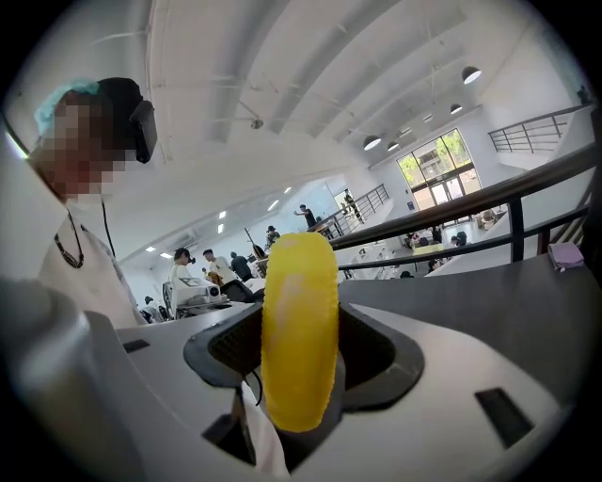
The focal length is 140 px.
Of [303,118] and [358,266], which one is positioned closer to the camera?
[358,266]

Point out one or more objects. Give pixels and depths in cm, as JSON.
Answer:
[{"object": "corn cob", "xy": [298, 329], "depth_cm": 7.4}]

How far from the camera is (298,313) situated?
7.7 centimetres

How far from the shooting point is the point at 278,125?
298.2 cm

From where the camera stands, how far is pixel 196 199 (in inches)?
86.89

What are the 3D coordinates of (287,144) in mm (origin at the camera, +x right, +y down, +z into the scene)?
(-338, -2473, 3364)

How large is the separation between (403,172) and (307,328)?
6.814 meters

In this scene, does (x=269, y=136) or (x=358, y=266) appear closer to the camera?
(x=358, y=266)

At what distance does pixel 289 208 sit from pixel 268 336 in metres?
5.284

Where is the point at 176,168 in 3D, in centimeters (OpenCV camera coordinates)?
(-230.5, -130.7, 199.8)

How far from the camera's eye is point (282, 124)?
299.1 cm

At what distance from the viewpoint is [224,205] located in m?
2.483

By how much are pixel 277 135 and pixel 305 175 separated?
1.313 m

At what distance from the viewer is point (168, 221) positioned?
1.934m

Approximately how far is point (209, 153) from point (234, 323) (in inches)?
133.23

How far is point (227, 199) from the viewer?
251.8 cm

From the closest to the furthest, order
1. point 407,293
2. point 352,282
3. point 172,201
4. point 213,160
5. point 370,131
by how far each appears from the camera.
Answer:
point 407,293
point 352,282
point 172,201
point 213,160
point 370,131

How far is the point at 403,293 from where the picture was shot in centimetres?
54.3
